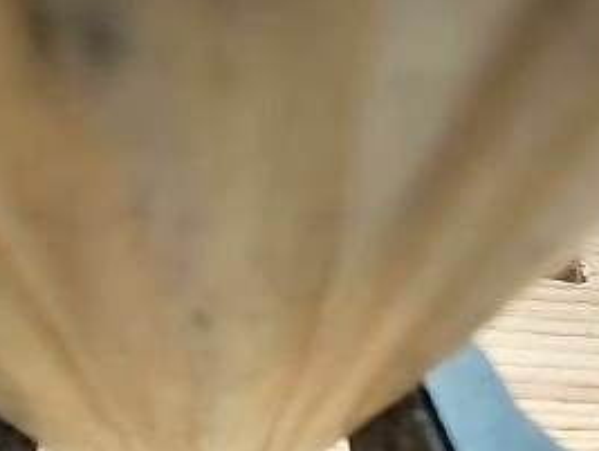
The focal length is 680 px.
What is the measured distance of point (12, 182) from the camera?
4.6 cm

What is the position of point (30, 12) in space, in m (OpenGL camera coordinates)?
(-0.015, 0.012, -0.038)

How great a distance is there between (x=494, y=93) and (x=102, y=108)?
25mm

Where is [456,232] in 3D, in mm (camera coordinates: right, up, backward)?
(12, -1, -55)

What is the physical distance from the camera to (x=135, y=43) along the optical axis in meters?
0.040

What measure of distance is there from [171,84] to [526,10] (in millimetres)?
21

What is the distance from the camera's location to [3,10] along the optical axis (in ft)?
0.125

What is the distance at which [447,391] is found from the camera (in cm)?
7.1

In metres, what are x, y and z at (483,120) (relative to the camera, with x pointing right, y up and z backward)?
(0.012, 0.007, -0.048)

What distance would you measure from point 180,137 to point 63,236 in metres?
0.013

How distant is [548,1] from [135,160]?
0.027 m

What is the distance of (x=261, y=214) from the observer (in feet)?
0.163

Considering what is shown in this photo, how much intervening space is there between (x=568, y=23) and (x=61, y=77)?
3.1 cm

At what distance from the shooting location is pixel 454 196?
0.170 feet

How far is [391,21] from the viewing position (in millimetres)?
42

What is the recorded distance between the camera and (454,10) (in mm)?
42

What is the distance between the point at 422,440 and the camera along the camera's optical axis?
0.068m
